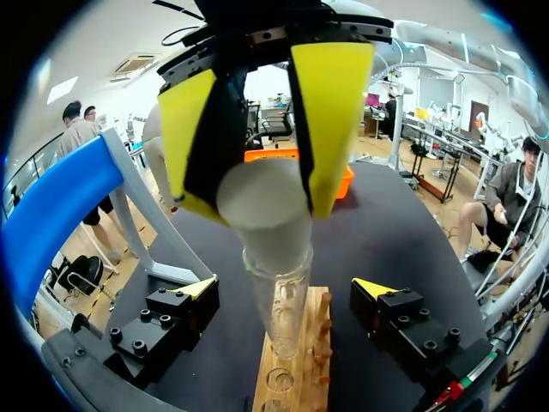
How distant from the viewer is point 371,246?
30.9 cm

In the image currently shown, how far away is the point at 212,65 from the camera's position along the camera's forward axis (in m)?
0.062

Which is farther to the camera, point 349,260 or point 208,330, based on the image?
point 349,260

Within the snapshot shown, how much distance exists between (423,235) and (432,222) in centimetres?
6.9

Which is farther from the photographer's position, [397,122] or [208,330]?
[397,122]

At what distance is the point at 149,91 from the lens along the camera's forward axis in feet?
9.843

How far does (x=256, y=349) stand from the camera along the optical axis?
0.186 metres

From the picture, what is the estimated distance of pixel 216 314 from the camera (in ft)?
0.748

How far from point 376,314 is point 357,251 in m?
0.260

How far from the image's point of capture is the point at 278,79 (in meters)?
3.851

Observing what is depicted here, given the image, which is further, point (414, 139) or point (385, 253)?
point (414, 139)

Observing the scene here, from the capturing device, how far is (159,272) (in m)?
0.270

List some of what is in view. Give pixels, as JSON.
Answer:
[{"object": "white stopper", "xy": [267, 202]}, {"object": "clear test tube", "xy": [282, 300]}]

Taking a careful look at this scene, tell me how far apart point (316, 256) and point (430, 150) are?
443.0 centimetres

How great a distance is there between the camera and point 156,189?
243.0cm

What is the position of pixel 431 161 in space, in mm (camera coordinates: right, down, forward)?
(3075, -1095, 2739)

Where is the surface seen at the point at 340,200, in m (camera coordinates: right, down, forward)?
(0.140, -0.034, 0.431)

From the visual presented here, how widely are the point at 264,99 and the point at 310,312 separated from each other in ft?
16.637
